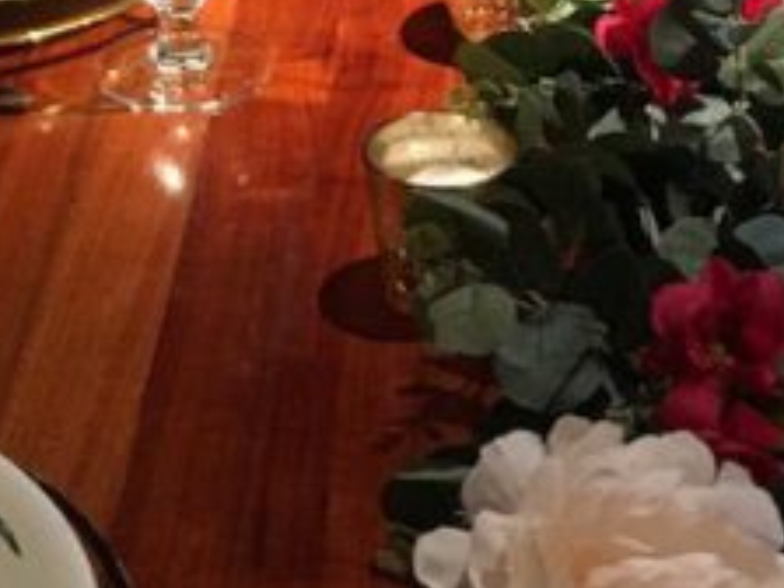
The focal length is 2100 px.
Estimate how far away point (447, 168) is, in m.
0.841
